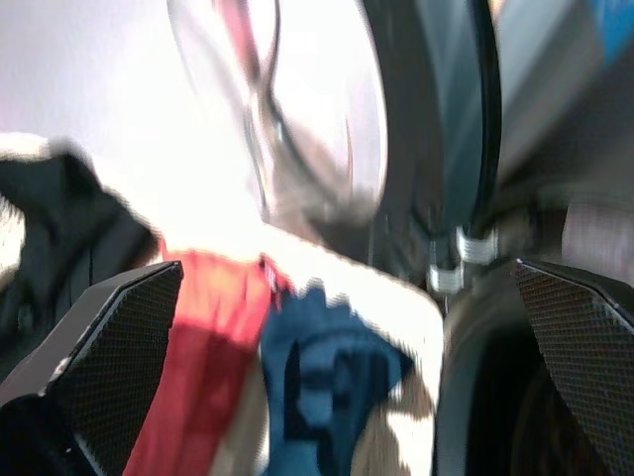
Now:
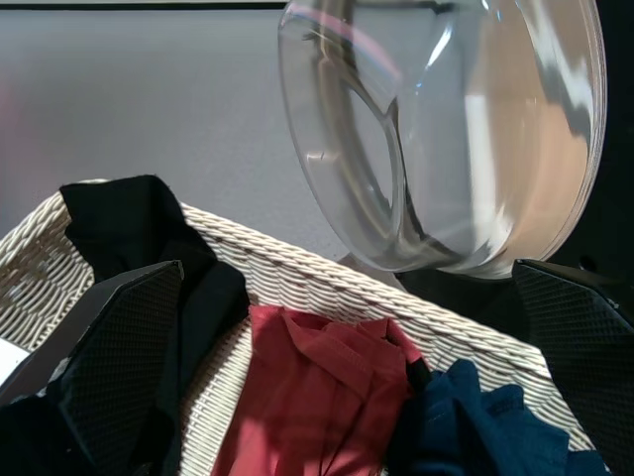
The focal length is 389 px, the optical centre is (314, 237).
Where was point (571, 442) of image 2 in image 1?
[355, 311]
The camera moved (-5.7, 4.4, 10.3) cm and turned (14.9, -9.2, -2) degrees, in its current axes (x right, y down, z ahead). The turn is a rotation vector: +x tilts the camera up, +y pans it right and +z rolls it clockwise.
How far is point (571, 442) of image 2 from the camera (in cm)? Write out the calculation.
Match in image 1: (355, 311)
Lens distortion: small
Corrected for the turn = (355, 311) rotated by (-14.9, 9.2, 2) degrees = (422, 431)
Shift in x = 422 - 571 = -149 px
Pixels from centre = 422 - 314 = 108 px
Depth = (focal length · move right - pixels from centre · move ahead) / shift = (389 · (-5.7) - 108 · 10.3) / (-149) = (-2217.3 - 1112.4) / (-149) = -3329.7 / (-149) = 22.3 cm
